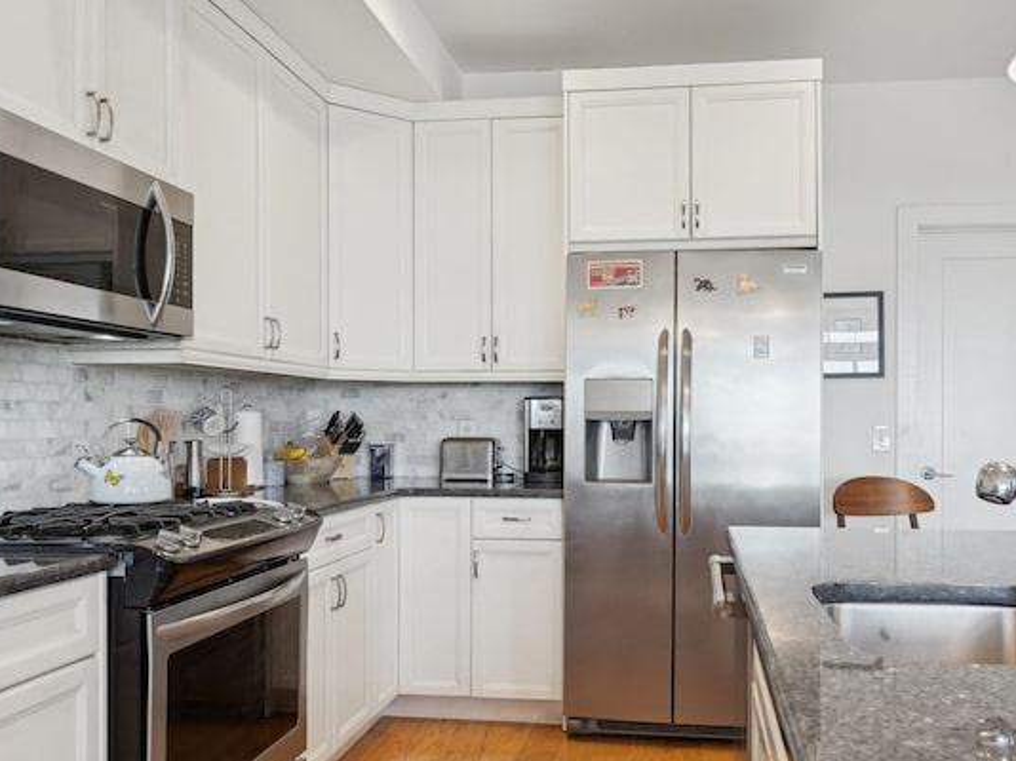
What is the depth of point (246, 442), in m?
2.85
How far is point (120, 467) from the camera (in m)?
2.06
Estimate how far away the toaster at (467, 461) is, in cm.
339.8
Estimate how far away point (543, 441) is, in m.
3.41
